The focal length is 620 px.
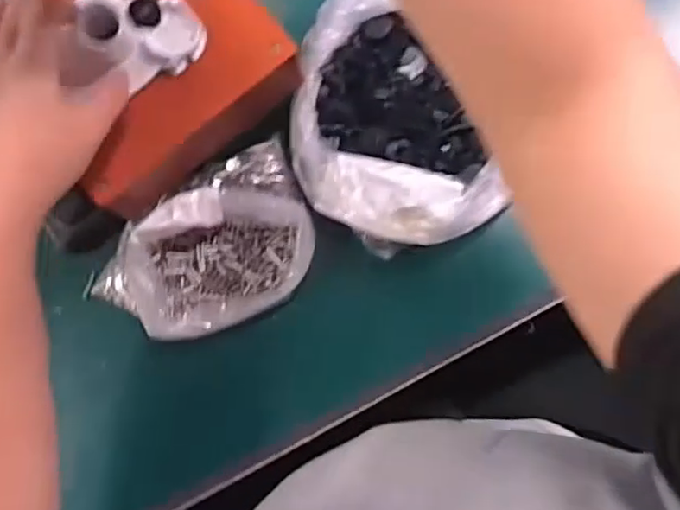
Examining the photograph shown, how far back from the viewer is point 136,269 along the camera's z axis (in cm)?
38.9

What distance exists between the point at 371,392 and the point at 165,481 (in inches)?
5.73

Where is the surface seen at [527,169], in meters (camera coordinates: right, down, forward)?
(0.075, -0.034, 0.249)

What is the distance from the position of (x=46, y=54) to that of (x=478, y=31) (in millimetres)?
226

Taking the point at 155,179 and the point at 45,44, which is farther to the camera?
the point at 155,179

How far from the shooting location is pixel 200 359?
16.27 inches

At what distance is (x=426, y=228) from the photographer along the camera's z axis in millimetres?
389

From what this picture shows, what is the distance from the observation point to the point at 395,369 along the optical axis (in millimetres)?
406

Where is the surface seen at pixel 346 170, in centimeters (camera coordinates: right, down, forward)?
(0.4, -5.2, 38.6)

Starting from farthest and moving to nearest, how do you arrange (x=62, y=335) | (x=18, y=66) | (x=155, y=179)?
1. (x=62, y=335)
2. (x=155, y=179)
3. (x=18, y=66)

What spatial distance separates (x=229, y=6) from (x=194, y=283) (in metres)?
0.180

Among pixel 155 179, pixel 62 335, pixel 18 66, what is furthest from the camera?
pixel 62 335

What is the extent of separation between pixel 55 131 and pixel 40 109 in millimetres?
13

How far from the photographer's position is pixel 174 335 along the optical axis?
1.304ft

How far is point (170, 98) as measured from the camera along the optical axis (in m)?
0.378

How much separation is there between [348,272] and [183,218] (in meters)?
0.113

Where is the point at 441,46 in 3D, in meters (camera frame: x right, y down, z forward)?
(0.041, -0.084, 0.250)

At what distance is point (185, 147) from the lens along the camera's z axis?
1.286ft

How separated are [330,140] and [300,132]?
2.1 centimetres

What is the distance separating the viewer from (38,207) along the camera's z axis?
0.328m

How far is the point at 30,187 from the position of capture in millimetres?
323

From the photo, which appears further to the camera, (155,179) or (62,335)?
(62,335)
